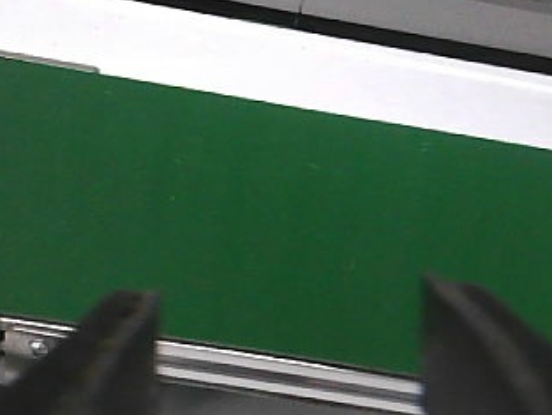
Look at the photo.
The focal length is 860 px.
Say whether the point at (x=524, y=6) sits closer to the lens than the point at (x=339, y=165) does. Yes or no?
no
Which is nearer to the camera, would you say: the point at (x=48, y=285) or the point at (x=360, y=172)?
the point at (x=48, y=285)
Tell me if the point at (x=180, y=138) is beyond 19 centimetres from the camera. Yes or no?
yes
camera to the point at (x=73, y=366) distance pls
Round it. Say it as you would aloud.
ten centimetres
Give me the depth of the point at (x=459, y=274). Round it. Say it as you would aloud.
thirty-seven centimetres
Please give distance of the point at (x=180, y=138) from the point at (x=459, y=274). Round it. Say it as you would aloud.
fourteen centimetres
